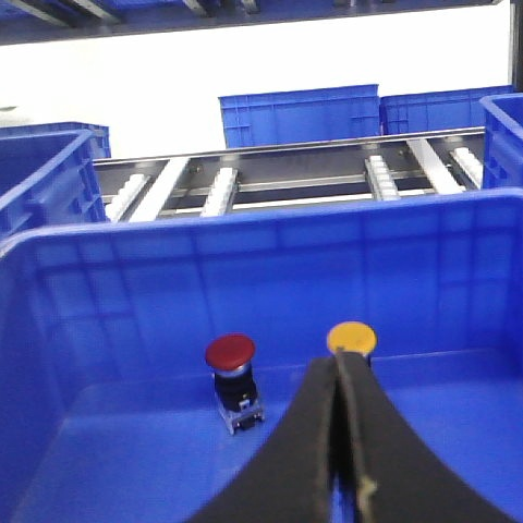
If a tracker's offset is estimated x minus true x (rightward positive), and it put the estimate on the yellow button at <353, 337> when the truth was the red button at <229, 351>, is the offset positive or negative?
positive

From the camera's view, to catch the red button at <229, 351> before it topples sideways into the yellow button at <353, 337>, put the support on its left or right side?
right

